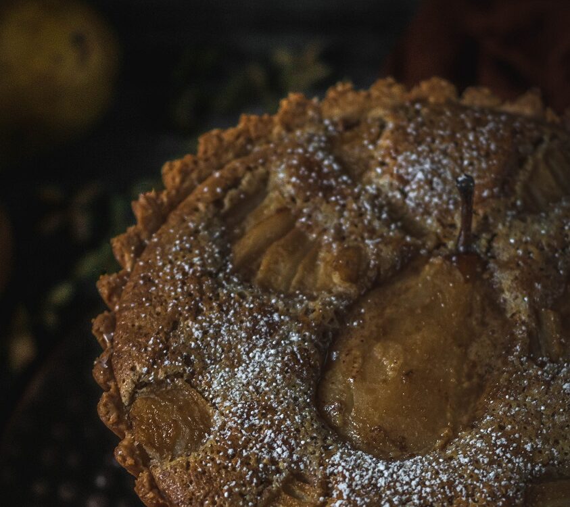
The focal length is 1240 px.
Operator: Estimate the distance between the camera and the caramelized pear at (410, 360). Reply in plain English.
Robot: Roughly 16.8 inches.
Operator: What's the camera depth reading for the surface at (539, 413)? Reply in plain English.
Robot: It's about 16.6 inches away.
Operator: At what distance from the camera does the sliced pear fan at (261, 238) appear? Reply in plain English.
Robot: I'd estimate 17.6 inches.
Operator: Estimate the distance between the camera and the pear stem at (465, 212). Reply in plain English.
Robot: The pear stem at (465, 212) sits about 17.1 inches away.
